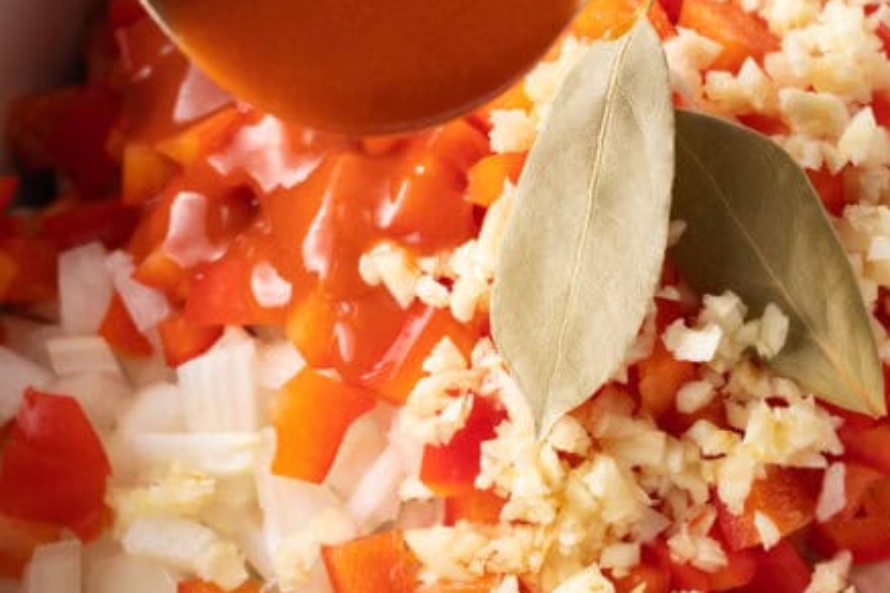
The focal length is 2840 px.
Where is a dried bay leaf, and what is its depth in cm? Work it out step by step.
Pixel: (586, 226)
Endpoints: (541, 433), (643, 19)
Apparent size = sqrt((643 - 541)^2 + (433 - 19)^2) = 426 px
True size: about 5.6 cm
Distance from the camera = focal length * true size / apparent size = 2840 * 5.6 / 426 = 37.3 cm
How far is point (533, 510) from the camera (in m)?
0.379
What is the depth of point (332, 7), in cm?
38.4
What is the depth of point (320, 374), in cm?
40.6
